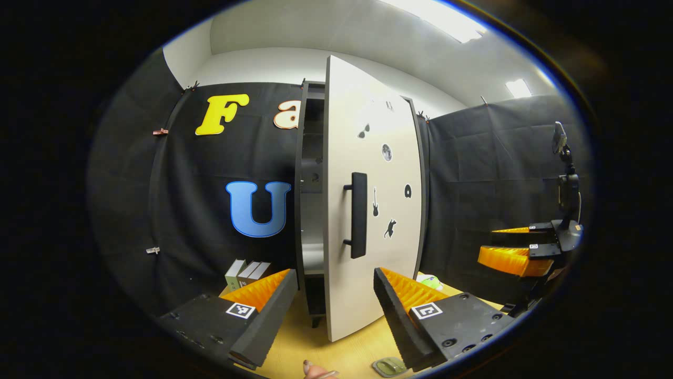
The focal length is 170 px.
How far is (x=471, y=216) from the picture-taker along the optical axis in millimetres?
788

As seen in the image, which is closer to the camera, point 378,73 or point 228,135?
point 228,135

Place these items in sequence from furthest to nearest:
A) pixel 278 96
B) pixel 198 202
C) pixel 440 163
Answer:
pixel 440 163 → pixel 278 96 → pixel 198 202

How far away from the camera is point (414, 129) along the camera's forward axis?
444 millimetres

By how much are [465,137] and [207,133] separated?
1546 mm

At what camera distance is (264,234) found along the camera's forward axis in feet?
2.356

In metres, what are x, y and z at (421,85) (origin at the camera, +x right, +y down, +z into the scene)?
(0.978, -1.372, 1.345)

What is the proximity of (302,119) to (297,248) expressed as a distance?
1.231 ft

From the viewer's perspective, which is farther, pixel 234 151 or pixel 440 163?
pixel 440 163

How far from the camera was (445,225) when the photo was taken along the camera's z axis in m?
0.920

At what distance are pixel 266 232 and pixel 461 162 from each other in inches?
49.22

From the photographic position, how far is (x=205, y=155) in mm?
620

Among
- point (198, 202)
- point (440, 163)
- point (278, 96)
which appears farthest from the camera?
point (440, 163)

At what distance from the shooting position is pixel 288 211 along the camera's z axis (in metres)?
0.772

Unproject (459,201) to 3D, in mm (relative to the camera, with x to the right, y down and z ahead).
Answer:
(804, 68, 865)

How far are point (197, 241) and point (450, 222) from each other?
1.465 m

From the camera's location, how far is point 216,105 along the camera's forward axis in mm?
626

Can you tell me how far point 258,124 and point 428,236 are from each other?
1.305 metres

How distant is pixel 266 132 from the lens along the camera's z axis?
745mm

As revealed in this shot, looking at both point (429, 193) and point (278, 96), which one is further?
point (429, 193)

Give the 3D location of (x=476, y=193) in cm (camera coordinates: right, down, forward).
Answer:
(88.8, 1.0, 77.7)

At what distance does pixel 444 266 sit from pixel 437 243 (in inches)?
7.52

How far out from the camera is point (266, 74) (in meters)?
0.773
